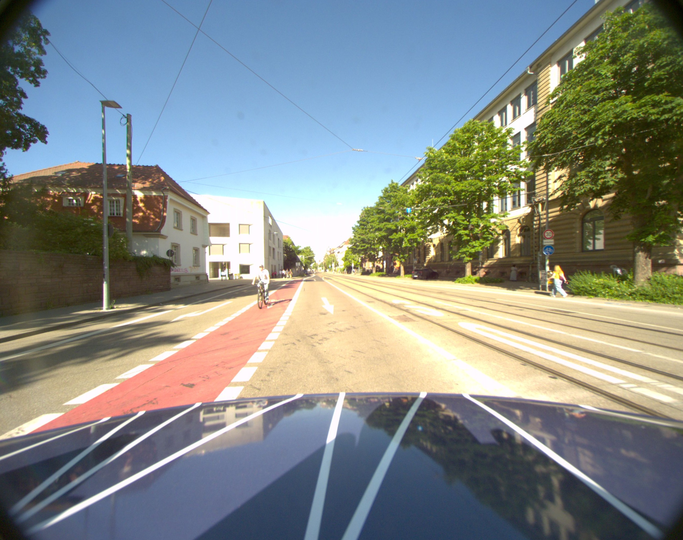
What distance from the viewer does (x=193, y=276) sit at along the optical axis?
78.2ft

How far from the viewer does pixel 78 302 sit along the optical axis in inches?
441

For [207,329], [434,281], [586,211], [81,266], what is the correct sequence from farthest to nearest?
[434,281], [586,211], [81,266], [207,329]

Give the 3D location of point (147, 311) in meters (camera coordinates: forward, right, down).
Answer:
(11.18, -9.09, 1.78)

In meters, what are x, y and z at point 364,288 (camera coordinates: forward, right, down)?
(19.48, 1.74, 1.29)

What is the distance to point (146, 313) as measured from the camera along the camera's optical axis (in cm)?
1053

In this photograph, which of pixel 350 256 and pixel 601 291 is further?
pixel 350 256

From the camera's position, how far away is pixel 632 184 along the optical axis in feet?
35.2

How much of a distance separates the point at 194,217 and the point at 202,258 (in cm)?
451

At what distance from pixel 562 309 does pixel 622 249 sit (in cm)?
1171

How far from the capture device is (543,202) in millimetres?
20613

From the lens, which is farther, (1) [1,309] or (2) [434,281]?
(2) [434,281]

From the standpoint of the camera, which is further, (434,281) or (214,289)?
(434,281)

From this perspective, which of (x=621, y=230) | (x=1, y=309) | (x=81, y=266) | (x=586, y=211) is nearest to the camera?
(x=1, y=309)

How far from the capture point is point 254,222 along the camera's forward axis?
41.4 m

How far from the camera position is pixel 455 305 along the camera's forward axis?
10.4 m

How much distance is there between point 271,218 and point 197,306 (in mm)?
41108

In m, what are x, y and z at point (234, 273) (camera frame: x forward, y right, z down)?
(38.63, -17.40, 0.17)

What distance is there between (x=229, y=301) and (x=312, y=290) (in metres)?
6.43

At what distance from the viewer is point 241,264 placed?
41653mm

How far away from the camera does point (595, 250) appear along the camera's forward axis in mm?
17264

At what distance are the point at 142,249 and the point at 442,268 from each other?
1407 inches

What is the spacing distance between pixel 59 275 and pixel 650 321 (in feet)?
70.7
